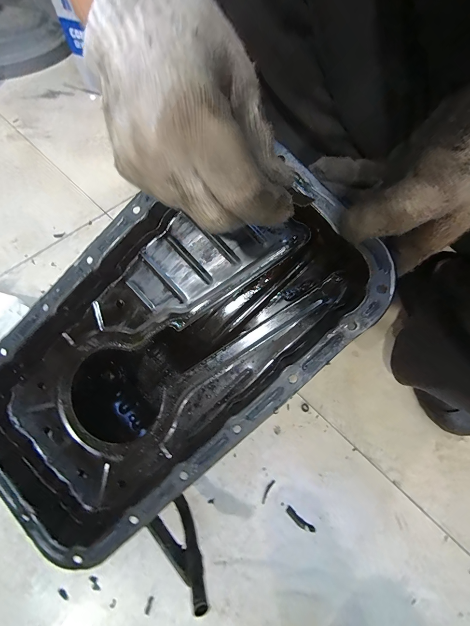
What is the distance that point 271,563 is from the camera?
1.108ft

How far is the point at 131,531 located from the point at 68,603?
0.173 m

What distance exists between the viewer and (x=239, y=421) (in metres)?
0.232

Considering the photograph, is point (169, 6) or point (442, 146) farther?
point (442, 146)

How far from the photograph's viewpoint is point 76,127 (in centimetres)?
67.9

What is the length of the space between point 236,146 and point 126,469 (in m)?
0.297

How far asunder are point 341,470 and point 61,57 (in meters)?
1.162

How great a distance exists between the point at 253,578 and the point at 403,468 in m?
0.230

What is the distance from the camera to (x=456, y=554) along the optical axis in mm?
348

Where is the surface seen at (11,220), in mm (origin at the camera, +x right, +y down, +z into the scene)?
(-421, -175, 552)

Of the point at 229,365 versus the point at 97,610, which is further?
the point at 97,610

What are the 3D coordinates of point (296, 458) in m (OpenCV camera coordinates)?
(0.081, 0.192, 0.386)

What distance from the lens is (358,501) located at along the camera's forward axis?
0.365 metres

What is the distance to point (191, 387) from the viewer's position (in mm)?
276

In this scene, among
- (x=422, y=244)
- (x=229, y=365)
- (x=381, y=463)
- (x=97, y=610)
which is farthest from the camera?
(x=381, y=463)

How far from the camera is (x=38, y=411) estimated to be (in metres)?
0.300

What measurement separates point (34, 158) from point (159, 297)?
23.38 inches

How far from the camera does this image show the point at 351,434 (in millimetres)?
401

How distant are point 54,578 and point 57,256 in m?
0.450

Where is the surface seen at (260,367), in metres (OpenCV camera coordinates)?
(0.023, 0.049, 0.264)

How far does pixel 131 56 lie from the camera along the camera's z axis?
0.436 ft

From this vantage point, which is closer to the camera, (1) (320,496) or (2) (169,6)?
(2) (169,6)

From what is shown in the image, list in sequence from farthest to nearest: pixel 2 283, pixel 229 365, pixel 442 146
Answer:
pixel 2 283 > pixel 229 365 > pixel 442 146
